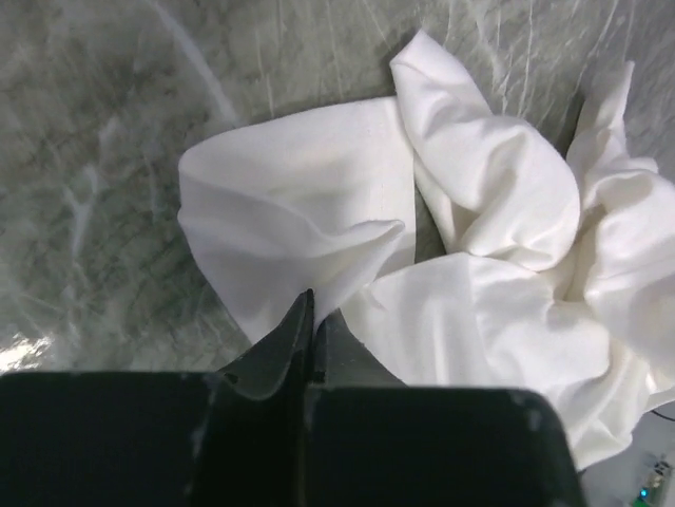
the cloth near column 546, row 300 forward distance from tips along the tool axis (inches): 1.1
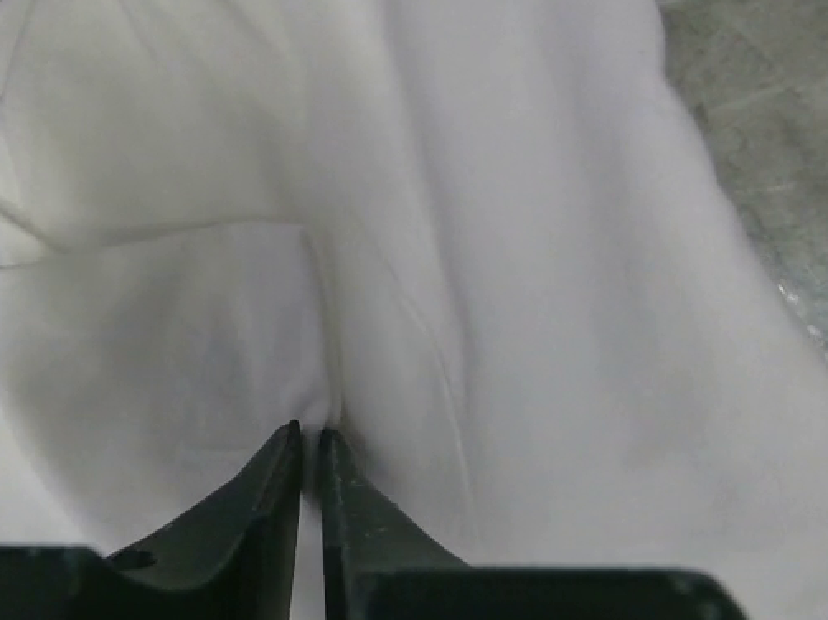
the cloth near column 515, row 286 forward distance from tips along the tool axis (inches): 0.8
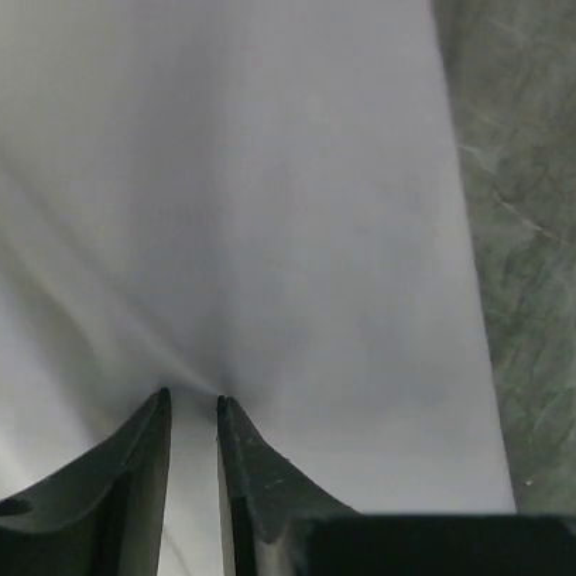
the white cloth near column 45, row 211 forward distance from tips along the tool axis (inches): 0.8
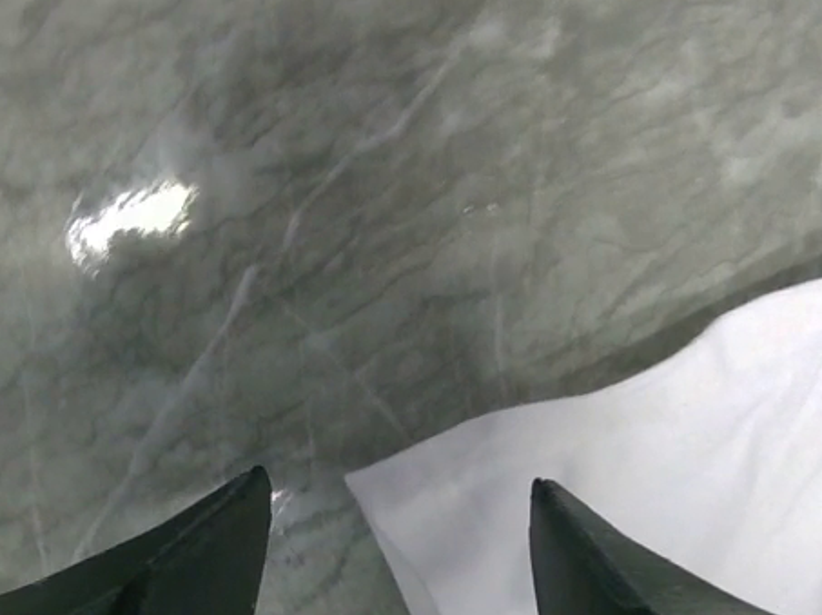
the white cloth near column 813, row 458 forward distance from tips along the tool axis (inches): 1.6
